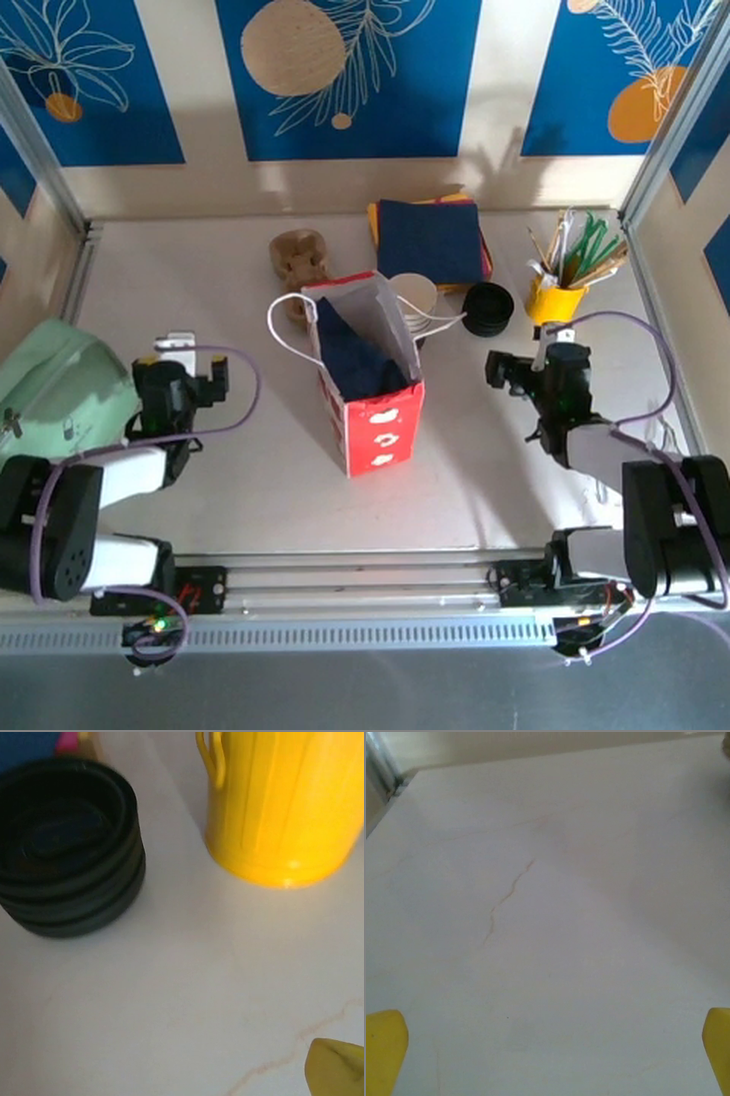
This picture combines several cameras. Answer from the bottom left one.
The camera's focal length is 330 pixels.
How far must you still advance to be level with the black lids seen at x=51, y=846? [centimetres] 10.8 centimetres.
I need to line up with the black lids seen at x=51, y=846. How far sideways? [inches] Left: 1.9 inches.
